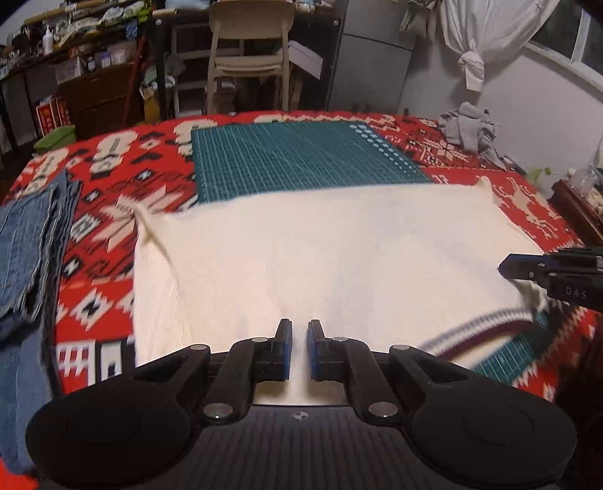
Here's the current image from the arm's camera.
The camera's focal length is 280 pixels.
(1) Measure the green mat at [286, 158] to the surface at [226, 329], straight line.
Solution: 23.8 cm.
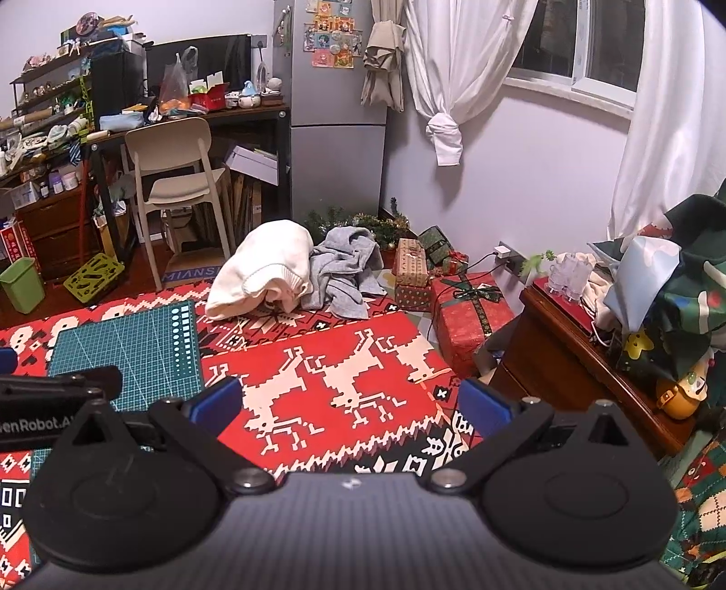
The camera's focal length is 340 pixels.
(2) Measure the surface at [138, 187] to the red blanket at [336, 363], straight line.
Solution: 113.2 cm.
